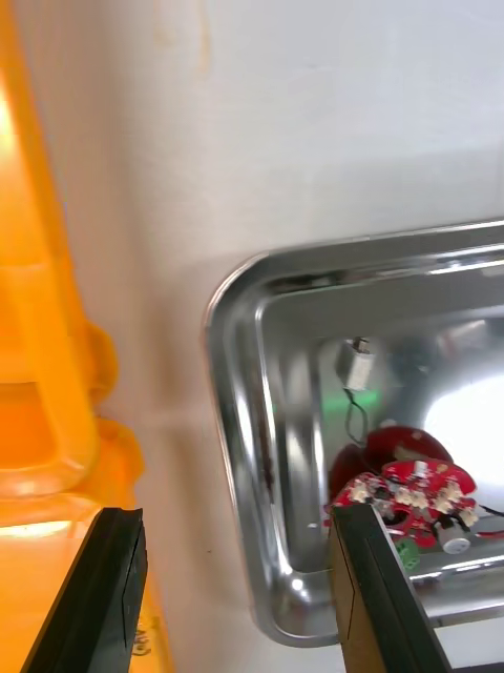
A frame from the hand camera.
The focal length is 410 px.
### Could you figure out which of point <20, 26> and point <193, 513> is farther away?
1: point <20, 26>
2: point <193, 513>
2

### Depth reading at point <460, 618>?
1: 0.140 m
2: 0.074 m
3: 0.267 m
3

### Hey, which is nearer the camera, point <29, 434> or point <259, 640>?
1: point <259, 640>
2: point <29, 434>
2

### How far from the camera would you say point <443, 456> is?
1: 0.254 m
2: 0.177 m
1

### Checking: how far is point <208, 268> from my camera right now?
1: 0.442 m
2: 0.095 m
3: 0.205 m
3

